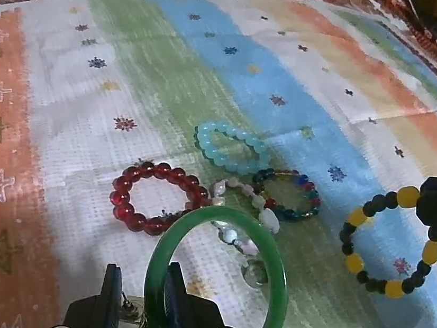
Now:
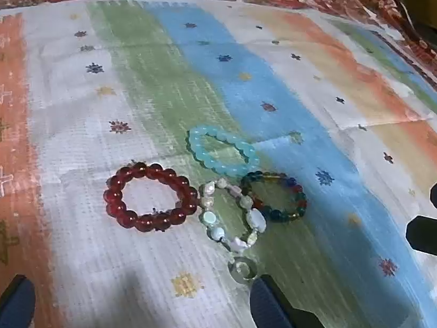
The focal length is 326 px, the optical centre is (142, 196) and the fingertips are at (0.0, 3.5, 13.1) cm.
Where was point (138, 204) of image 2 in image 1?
[146, 206]
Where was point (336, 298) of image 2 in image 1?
[352, 300]
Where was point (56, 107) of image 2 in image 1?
[59, 104]
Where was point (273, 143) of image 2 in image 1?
[284, 139]
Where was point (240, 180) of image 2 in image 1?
[252, 178]
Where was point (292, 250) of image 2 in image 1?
[306, 252]
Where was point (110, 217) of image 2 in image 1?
[118, 221]
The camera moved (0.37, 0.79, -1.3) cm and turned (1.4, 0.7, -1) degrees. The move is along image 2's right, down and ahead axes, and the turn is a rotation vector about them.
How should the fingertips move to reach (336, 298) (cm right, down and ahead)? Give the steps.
Same point in image 1: (352, 300)
Lens distortion: too large to triangulate
Depth by eye ≈ 22.5 cm
Right of the camera ≈ 16.1 cm
Down from the camera ≈ 8.4 cm
From the fingertips = (right, down, depth) − fingertips = (16.1, 8.4, 22.5) − (0.0, 3.5, 13.1) = (16.1, 4.9, 9.4) cm
Between the fingers? no
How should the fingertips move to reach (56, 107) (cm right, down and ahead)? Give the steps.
Same point in image 1: (59, 104)
Lens distortion: small
Without the rotation = (59, 104) rotated by (-1.4, -0.7, 1) degrees = (57, 111)
Parallax in y = 111 − 107 = 4 px, too small to triangulate
Depth by eye ≈ 33.5 cm
Right of the camera ≈ -9.2 cm
Down from the camera ≈ -9.5 cm
From the fingertips = (right, down, depth) − fingertips = (-9.2, -9.5, 33.5) − (0.0, 3.5, 13.1) = (-9.2, -13.0, 20.4) cm
Between the fingers? no
